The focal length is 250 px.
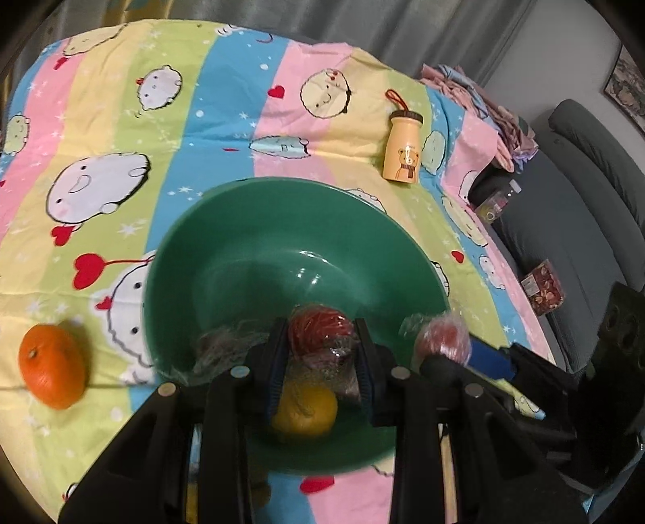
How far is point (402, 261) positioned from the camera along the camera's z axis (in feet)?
0.689

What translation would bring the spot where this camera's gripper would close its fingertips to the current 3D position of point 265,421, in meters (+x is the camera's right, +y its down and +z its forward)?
(-0.018, 0.015, -0.066)

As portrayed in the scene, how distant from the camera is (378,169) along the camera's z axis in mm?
450

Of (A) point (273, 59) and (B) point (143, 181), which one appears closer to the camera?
(B) point (143, 181)

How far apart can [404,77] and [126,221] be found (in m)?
0.564

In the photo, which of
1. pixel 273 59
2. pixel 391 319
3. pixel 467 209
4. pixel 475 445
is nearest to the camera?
pixel 475 445

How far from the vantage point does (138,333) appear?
0.148m

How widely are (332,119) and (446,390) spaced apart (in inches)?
16.49

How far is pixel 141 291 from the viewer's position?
16.8 cm

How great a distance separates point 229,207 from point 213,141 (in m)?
0.254

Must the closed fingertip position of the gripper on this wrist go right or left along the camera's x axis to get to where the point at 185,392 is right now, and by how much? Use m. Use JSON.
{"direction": "left", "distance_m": 0.048}

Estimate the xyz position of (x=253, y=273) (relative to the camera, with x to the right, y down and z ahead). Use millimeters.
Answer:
(-62, 9, 213)

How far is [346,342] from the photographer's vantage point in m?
0.103

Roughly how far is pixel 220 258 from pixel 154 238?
0.084 m

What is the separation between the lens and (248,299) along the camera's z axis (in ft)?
0.657

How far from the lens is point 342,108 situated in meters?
0.367

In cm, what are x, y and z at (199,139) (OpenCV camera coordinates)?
(-20.0, -20.0, 32.5)

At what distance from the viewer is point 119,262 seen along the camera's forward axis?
0.563ft

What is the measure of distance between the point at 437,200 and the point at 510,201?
0.958 feet

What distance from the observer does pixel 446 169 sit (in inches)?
21.51

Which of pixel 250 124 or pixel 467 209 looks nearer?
pixel 250 124

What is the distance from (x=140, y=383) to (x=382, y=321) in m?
0.216

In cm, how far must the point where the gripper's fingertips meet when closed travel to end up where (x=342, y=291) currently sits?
11.1

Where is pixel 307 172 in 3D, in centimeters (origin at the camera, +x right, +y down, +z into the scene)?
(-2.4, -13.5, 34.9)

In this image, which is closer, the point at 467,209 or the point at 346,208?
the point at 346,208

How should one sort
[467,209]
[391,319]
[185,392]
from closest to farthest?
[185,392] < [391,319] < [467,209]

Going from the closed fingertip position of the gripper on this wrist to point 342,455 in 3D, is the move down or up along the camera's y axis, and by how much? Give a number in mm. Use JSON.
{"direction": "down", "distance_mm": 70}
